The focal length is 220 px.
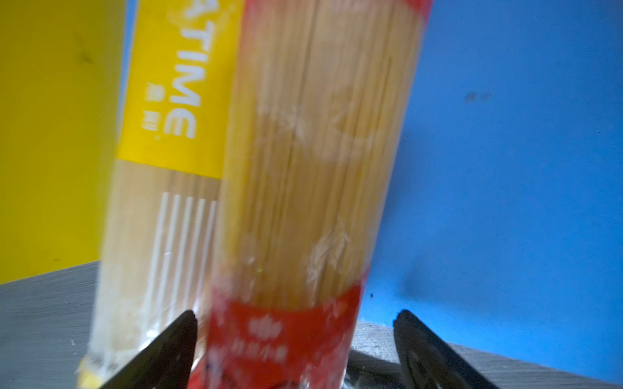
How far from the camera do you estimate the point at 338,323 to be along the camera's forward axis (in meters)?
0.085

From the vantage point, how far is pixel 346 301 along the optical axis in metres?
0.085

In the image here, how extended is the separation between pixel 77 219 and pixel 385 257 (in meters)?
0.189

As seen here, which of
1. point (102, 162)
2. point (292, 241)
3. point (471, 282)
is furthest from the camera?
point (102, 162)

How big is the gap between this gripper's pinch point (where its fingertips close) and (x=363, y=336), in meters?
0.199

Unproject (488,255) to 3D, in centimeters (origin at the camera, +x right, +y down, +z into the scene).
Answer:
(8.7, 2.5, 9.9)

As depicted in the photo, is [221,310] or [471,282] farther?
[471,282]

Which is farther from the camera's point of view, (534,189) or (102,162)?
(102,162)

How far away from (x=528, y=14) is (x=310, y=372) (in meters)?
0.168

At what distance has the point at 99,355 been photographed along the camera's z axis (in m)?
0.114

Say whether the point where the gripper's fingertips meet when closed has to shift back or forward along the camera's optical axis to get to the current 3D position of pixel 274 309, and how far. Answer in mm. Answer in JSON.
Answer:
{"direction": "back", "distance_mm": 18}

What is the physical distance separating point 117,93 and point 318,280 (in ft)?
0.605

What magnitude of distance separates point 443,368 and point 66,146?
0.212m

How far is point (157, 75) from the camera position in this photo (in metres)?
0.110

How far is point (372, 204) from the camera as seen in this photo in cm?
8.7

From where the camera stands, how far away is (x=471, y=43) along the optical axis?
0.101 meters

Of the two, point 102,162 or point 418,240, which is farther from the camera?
point 102,162

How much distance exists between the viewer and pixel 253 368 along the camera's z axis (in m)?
0.076

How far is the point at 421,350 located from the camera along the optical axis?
77 millimetres

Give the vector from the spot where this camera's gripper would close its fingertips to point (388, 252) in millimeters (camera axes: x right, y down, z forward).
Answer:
(47, -24, 16)

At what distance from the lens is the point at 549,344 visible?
93 mm

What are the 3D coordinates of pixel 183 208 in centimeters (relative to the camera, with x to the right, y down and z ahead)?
(-5.6, 0.5, 10.7)

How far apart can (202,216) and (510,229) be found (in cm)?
14.3

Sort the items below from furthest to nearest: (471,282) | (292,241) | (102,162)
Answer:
(102,162), (471,282), (292,241)

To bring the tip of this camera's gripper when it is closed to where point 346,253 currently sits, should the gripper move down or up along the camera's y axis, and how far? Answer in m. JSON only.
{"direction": "up", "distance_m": 0.030}

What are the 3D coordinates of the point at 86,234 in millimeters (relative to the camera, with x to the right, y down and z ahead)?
(-141, 23, 145)

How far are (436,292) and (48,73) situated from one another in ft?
0.768
